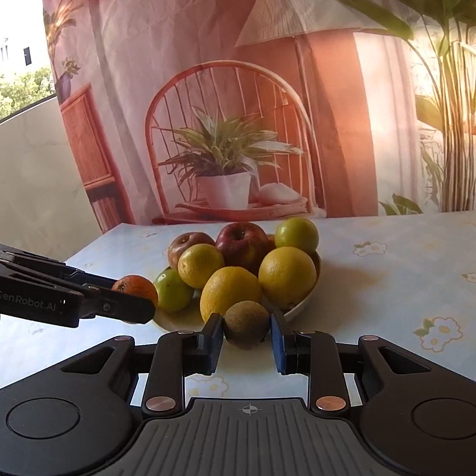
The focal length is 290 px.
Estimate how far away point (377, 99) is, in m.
0.429
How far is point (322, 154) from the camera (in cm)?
52.3
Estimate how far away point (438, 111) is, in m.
0.391
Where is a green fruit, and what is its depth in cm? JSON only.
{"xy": [174, 292], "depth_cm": 29.3}
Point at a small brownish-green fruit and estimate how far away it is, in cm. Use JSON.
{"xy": [245, 320], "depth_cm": 13.0}
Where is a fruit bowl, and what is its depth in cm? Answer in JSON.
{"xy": [187, 318], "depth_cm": 29.5}
